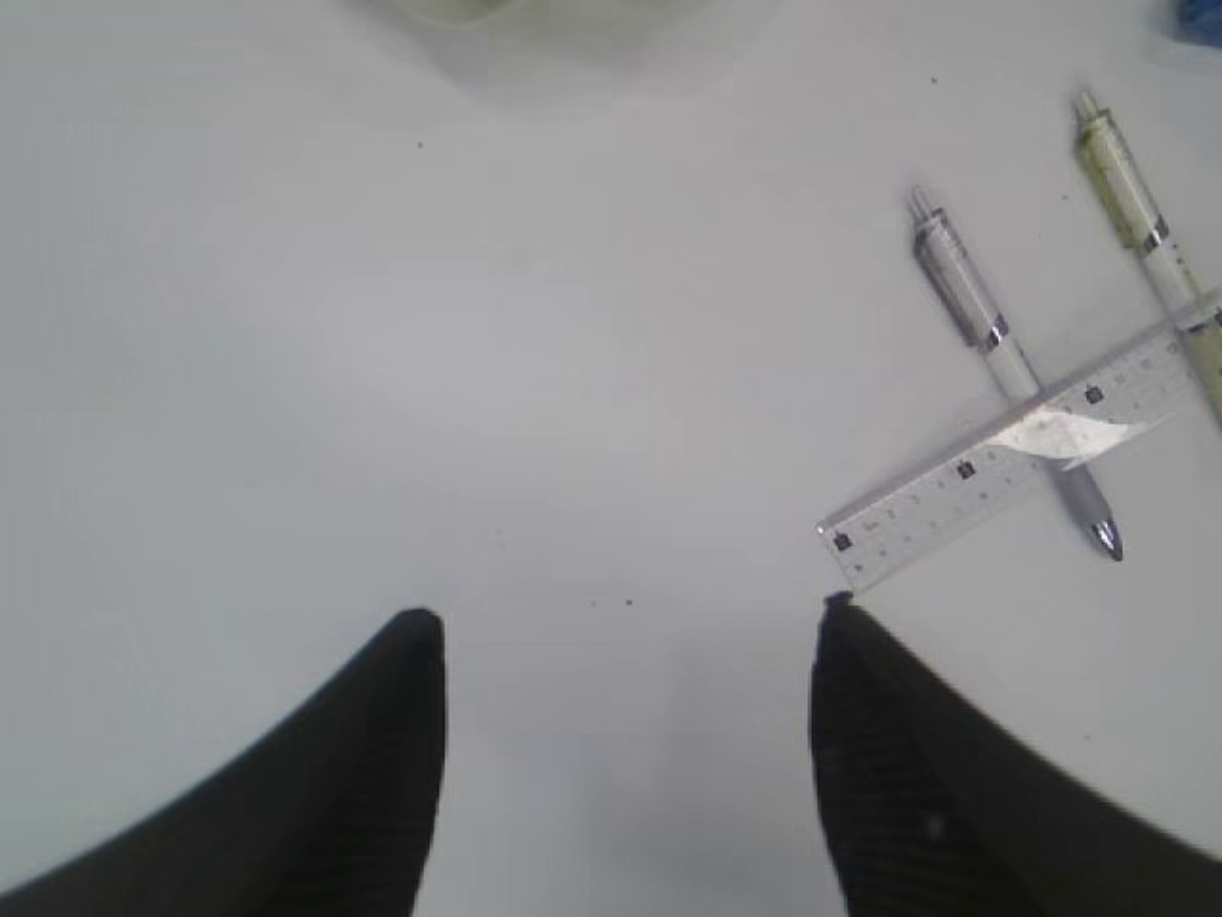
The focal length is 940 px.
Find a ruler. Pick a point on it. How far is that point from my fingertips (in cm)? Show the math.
Where the fingertips would meet: pixel (629, 674), depth: about 12.0 cm
Ruler: pixel (1127, 392), depth: about 32.4 cm
Ahead = object depth - fingertip depth = 32.4 - 12.0 = 20.4 cm
Right of the fingertips: about 17.4 cm
Down from the fingertips: about -4.3 cm
Total distance = sqrt(ahead^2 + right^2 + down^2) = sqrt(20.4^2 + 17.4^2 + (-4.3)^2) = 27.2 cm
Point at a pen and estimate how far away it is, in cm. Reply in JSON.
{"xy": [948, 266], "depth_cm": 33.0}
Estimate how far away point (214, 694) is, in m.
0.328
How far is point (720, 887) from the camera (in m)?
0.327
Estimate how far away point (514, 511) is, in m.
0.331
